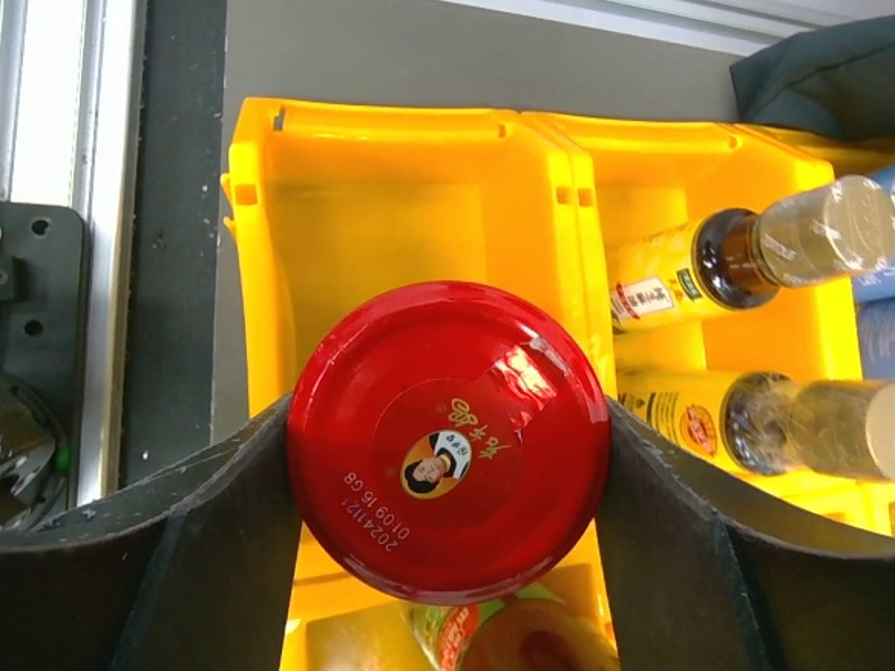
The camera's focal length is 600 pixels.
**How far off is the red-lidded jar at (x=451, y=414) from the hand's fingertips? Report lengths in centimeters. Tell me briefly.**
3.5 cm in a straight line.

